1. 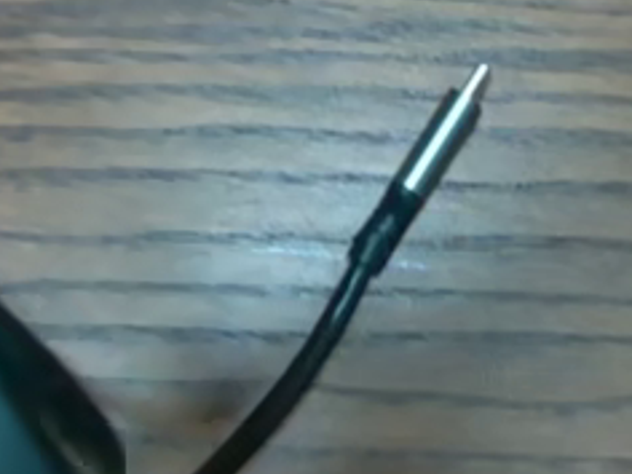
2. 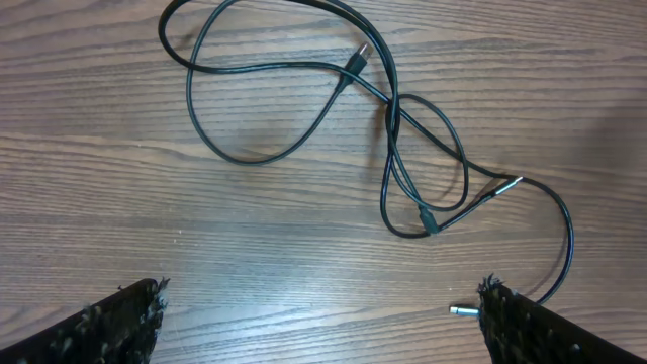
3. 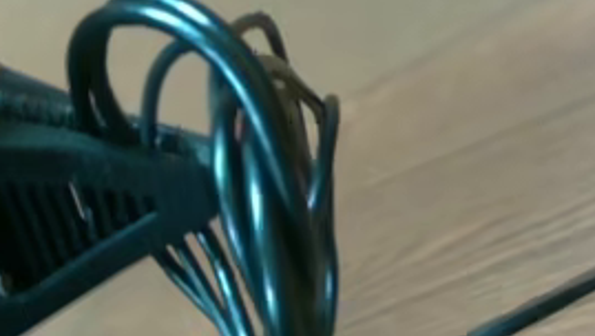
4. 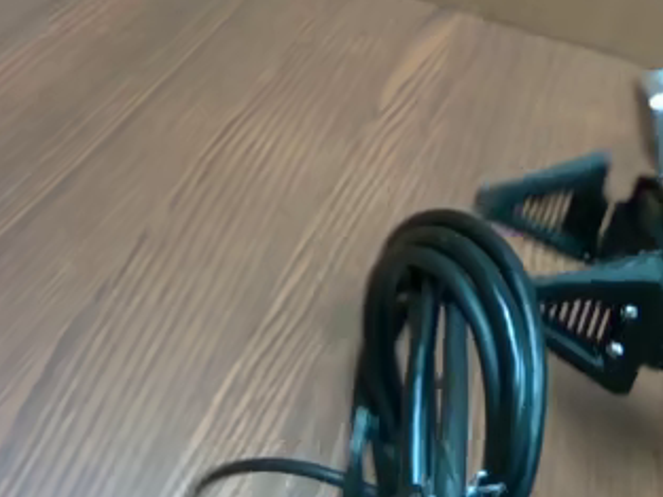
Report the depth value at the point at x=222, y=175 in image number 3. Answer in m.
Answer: roughly 0.126 metres
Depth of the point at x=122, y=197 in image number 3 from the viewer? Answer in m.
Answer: roughly 0.173 metres
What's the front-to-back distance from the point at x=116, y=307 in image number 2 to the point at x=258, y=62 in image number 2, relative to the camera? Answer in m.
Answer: roughly 0.220 metres
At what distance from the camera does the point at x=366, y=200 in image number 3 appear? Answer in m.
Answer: roughly 0.694 metres
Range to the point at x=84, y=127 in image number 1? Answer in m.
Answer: roughly 0.169 metres
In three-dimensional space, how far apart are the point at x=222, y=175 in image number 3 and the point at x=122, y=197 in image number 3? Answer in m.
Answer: roughly 0.055 metres
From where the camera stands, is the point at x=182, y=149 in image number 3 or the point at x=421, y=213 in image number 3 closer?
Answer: the point at x=182, y=149 in image number 3
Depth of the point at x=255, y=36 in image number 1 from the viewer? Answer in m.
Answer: roughly 0.171 metres
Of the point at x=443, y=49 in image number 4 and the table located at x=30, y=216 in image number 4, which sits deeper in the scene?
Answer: the point at x=443, y=49 in image number 4
